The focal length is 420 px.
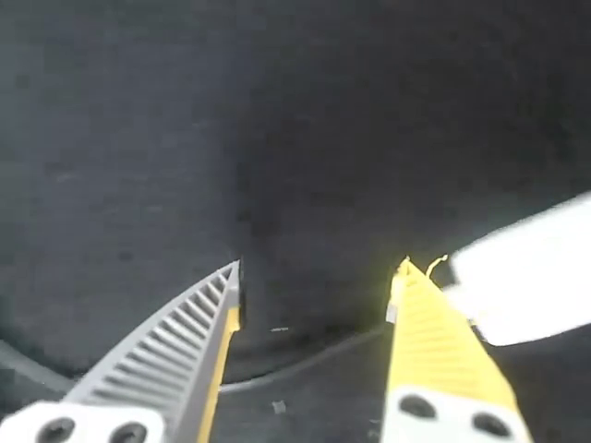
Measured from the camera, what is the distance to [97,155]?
0.120 metres

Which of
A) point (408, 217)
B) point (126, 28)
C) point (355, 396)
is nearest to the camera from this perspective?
point (126, 28)

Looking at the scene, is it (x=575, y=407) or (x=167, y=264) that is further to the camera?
(x=575, y=407)

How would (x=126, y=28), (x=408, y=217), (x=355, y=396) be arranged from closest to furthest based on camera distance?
(x=126, y=28) → (x=408, y=217) → (x=355, y=396)

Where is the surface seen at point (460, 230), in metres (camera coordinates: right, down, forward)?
(0.056, 0.005, 0.133)

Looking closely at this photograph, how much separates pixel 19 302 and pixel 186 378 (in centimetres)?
8.6

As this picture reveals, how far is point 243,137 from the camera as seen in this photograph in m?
0.120

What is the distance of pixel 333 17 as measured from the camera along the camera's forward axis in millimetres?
109

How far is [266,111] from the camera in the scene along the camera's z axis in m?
0.117

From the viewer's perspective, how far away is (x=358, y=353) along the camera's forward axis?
151 mm

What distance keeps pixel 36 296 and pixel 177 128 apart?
7.4 cm

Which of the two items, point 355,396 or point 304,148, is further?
point 355,396

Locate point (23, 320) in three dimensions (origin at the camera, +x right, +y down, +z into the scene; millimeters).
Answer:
(-87, 35, 141)

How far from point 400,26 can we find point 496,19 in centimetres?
2.5

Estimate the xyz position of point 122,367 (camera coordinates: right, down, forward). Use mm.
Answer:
(-33, 31, 86)

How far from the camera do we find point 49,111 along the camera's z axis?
4.53 inches

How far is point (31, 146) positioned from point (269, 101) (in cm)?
6.8

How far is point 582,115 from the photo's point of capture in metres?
0.120

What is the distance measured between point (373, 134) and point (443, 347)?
0.060m

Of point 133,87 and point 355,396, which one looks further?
point 355,396

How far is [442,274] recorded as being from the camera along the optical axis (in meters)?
0.138

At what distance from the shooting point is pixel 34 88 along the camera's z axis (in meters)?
0.113

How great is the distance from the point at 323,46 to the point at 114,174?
0.227 feet
